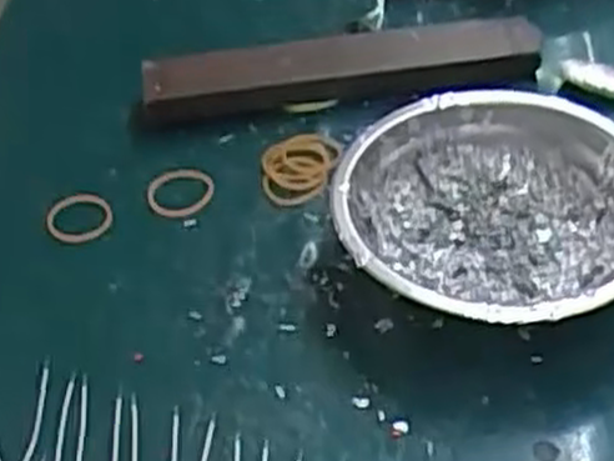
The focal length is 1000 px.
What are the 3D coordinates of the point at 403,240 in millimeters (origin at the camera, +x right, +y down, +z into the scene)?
(40, 4, 413)

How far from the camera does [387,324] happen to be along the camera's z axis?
1.301 feet

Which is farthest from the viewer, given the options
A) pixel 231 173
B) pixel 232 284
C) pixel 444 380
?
pixel 231 173

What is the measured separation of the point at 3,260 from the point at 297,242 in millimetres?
134

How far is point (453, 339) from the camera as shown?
1.290 ft

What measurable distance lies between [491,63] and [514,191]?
3.17 inches

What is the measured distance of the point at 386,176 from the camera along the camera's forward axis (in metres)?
0.426

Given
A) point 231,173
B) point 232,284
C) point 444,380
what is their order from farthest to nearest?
point 231,173 → point 232,284 → point 444,380

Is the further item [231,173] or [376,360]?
[231,173]

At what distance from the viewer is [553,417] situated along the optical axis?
1.194ft

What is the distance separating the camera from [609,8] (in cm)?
54.2

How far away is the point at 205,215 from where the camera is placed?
45.1cm

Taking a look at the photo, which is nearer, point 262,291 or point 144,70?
point 262,291

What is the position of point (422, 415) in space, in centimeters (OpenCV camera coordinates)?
(4.2, 6.7, 36.6)

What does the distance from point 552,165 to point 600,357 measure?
3.57 inches

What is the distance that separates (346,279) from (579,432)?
4.36 inches

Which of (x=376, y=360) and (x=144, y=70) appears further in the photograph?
(x=144, y=70)

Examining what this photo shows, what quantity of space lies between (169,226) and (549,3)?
244 mm

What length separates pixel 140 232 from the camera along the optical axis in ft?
1.466

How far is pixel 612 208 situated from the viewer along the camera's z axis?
0.404 m

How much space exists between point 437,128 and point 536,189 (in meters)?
0.050

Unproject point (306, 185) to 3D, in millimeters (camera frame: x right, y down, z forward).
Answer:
(0, -20, 453)

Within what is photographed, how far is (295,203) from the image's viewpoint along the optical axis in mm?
450
